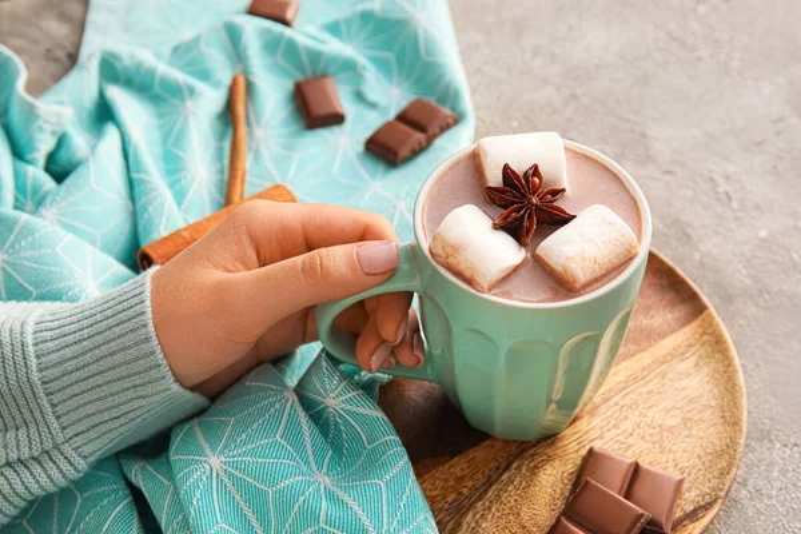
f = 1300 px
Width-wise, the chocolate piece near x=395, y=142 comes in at 2.2 cm.
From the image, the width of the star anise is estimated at 3.0 cm.
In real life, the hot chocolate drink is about 7.8 cm long.
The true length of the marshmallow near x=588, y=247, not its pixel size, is 3.1 cm.
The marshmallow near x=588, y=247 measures 2.1 cm across.
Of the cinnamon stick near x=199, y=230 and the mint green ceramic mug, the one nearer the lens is the mint green ceramic mug.
